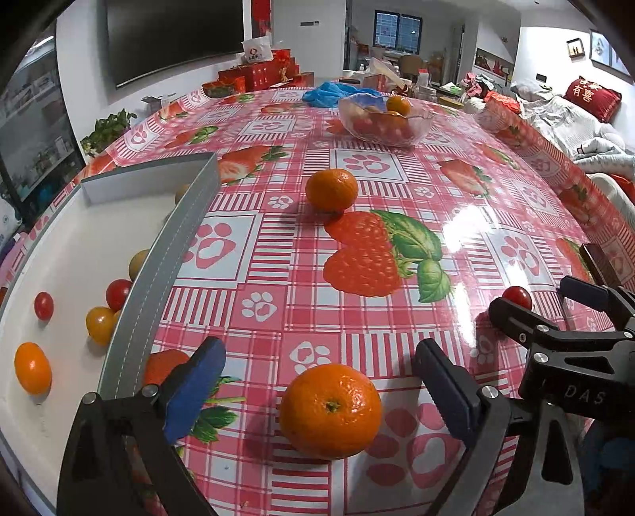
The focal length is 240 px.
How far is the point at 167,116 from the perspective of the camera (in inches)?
14.05

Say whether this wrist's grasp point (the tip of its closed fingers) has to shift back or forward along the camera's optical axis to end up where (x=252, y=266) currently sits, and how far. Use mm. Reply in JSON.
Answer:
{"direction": "forward", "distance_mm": 19}

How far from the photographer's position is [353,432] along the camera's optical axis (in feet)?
0.223

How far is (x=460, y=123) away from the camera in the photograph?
41.1 centimetres

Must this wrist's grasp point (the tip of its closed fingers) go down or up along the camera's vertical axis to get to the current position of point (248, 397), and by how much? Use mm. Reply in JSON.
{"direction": "down", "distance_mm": 25}

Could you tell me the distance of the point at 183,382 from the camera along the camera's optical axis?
70mm

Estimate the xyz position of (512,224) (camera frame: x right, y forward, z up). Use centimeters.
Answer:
(19.3, 18.7, 4.7)

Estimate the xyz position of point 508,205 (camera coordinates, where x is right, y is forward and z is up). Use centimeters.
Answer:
(21.1, 20.8, 7.4)

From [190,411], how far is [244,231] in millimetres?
129

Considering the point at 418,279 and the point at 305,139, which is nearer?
the point at 418,279

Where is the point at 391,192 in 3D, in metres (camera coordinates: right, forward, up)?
(0.063, 0.203, 0.070)

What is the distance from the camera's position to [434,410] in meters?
0.096

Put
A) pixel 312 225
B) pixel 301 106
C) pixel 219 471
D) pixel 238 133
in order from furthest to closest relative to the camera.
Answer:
pixel 301 106, pixel 238 133, pixel 312 225, pixel 219 471

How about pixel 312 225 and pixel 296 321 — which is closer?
pixel 296 321

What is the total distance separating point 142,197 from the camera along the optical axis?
19.9 cm

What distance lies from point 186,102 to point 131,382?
59.8 centimetres

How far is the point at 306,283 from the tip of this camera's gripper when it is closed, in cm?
3.1

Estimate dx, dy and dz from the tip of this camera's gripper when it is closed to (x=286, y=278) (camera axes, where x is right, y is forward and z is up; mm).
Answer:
(-20, 14, 30)

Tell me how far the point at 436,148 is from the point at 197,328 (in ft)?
1.134

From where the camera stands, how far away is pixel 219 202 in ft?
0.631

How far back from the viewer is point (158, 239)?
0.115m

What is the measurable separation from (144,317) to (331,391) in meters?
0.103

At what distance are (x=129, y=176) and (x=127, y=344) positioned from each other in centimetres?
20.1

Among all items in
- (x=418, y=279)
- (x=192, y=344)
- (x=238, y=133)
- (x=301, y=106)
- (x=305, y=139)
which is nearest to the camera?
(x=192, y=344)

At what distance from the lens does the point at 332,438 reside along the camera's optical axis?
0.067 m

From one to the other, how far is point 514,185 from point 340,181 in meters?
0.272
